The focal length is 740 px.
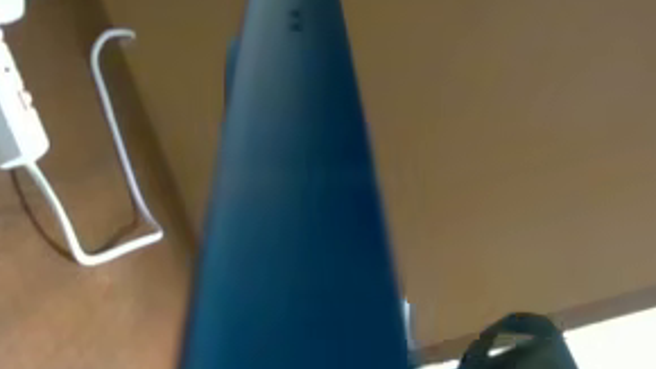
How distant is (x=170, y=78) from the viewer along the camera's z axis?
0.975m

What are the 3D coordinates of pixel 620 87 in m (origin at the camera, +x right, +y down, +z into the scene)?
(0.367, -0.121, 0.947)

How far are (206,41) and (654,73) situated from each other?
567 millimetres

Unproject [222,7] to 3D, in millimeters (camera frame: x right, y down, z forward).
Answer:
(-135, -224, 954)

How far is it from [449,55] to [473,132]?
10.3 cm

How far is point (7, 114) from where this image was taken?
54.9 centimetres

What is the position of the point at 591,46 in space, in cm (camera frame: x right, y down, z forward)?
(32.7, -17.0, 94.0)

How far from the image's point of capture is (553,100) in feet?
3.131

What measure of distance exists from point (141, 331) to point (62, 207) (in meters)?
0.149

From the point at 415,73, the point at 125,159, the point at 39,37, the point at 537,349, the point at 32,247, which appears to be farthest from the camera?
the point at 415,73

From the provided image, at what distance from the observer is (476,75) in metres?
0.952

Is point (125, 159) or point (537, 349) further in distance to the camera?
point (125, 159)

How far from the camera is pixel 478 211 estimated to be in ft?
3.229

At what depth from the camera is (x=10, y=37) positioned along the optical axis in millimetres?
654

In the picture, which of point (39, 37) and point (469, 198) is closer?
point (39, 37)

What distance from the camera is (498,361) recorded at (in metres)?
0.287

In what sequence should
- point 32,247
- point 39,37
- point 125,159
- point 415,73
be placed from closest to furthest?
point 32,247 < point 39,37 < point 125,159 < point 415,73

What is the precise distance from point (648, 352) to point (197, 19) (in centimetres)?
248.1

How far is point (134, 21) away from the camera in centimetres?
96.4

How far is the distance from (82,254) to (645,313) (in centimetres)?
74.9

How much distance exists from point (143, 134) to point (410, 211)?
36.2cm

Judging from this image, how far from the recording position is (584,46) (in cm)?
94.0
